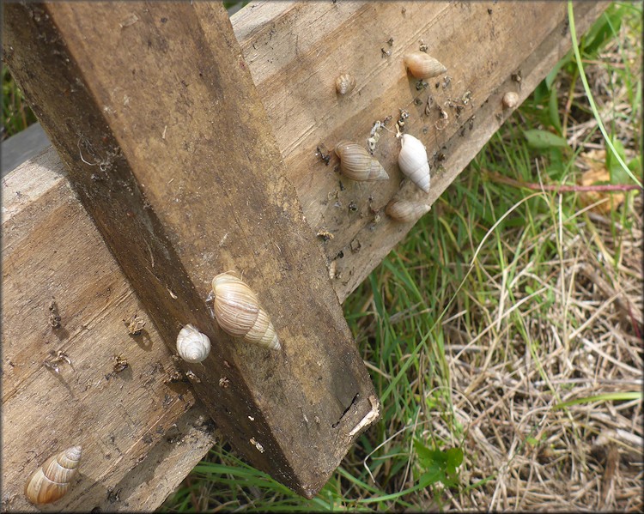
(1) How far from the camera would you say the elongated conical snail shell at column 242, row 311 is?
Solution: roughly 25.6 cm
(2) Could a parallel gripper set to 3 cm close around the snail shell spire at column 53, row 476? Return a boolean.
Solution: true
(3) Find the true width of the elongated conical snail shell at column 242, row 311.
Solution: roughly 1.3 cm
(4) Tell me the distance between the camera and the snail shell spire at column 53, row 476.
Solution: roughly 26.1 cm
